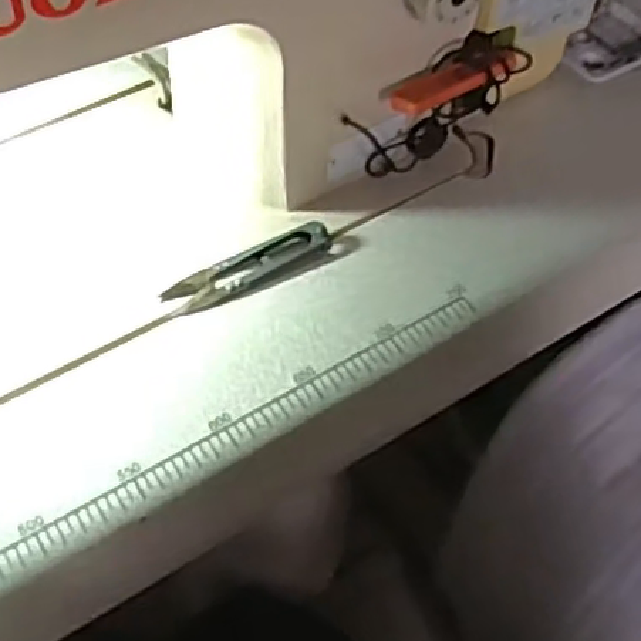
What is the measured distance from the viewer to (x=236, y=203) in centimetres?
57.2

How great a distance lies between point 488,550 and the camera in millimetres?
720

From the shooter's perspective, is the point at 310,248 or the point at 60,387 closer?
the point at 60,387

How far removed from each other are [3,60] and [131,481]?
0.203 meters

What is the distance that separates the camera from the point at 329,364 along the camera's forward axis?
0.496 metres

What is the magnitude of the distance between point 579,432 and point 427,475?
18.45 inches

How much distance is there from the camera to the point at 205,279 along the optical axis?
521mm

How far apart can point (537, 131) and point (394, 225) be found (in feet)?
0.410

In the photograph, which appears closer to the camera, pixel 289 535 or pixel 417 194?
pixel 417 194

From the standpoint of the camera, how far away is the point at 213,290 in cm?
51.6

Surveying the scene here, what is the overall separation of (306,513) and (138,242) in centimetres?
23.7

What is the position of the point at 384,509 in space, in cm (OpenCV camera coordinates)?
(7.8, 23.6, 120.6)

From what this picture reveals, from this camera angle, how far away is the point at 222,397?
18.93 inches

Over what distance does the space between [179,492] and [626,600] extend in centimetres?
35.2

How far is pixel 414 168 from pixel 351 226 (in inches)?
2.39

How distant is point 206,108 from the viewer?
58.5cm

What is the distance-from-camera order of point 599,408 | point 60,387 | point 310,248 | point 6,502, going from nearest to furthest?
point 6,502, point 60,387, point 310,248, point 599,408

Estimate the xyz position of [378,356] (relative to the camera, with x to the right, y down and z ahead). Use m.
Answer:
(0.030, 0.018, 0.500)

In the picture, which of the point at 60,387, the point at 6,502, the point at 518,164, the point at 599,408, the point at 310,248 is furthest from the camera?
the point at 599,408

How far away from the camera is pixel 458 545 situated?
0.751 m

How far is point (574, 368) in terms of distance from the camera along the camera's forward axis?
2.397 feet

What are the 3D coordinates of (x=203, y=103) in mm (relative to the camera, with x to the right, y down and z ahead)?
(-73, -137, 585)
